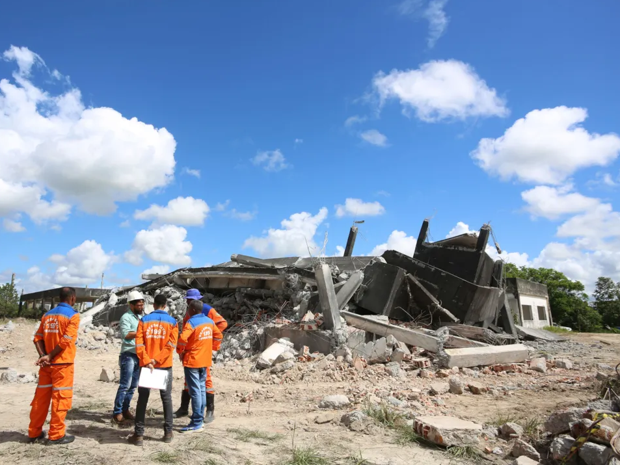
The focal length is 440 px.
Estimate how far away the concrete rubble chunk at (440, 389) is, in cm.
673.4
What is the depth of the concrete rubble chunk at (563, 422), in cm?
419.9
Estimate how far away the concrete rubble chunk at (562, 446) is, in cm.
381.1
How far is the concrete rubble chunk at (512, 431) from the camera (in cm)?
457.0
